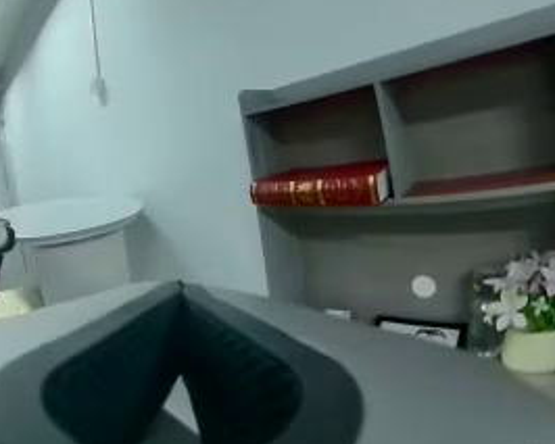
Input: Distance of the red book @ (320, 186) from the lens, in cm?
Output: Approximately 56.9 cm.
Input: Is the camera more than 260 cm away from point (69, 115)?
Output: No
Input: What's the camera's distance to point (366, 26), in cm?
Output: 59.3 cm from the camera.
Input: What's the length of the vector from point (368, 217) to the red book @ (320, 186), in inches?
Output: ~7.8 in
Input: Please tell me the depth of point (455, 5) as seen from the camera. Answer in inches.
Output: I'd say 19.4 in.
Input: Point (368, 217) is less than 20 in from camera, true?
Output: No
